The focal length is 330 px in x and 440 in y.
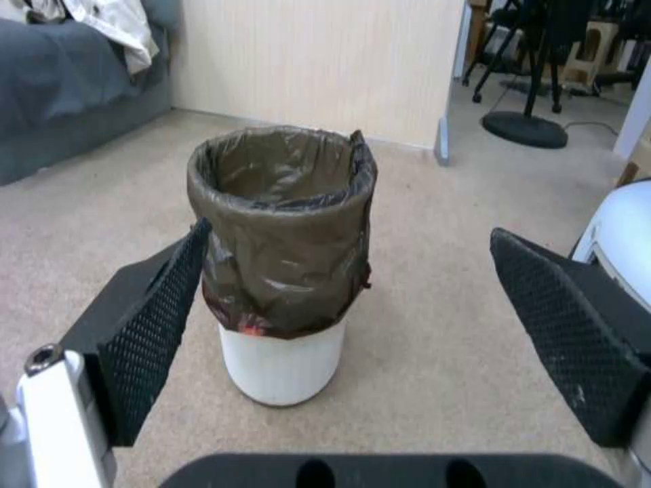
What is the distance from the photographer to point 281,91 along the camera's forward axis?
136.7 centimetres

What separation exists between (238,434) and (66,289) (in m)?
0.409

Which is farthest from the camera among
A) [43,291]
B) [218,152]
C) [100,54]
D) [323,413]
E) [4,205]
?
[100,54]

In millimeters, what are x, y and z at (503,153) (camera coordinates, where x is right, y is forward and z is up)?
(756, 1402, 292)

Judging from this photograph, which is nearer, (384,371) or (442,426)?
(442,426)

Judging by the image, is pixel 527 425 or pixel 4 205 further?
pixel 4 205

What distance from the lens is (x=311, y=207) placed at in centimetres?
35.0

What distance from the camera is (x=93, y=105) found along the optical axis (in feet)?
3.345

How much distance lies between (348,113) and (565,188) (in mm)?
832

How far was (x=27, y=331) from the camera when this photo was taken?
0.502m

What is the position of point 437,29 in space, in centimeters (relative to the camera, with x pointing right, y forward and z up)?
(40.3, 119.2, 58.7)

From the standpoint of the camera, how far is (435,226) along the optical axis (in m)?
0.899

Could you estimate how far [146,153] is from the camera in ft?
3.541

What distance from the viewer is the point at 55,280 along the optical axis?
592mm

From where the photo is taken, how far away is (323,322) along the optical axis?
1.362 feet

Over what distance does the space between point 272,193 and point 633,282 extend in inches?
21.39

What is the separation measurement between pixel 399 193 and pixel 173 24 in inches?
40.25

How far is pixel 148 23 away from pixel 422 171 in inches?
43.20

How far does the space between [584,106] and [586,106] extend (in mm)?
64

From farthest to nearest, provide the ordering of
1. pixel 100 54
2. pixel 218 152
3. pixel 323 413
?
pixel 100 54, pixel 218 152, pixel 323 413

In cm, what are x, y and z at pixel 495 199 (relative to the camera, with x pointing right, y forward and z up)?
(54.2, 105.6, 10.9)

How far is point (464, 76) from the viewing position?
2.645 meters

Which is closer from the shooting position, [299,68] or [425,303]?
[425,303]
